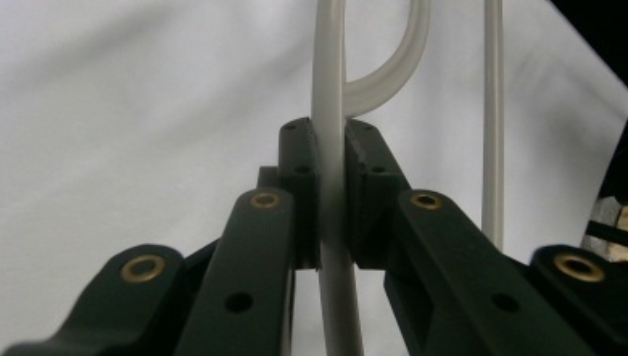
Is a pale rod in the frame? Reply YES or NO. YES
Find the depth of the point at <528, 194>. Roughly 0.234 meters
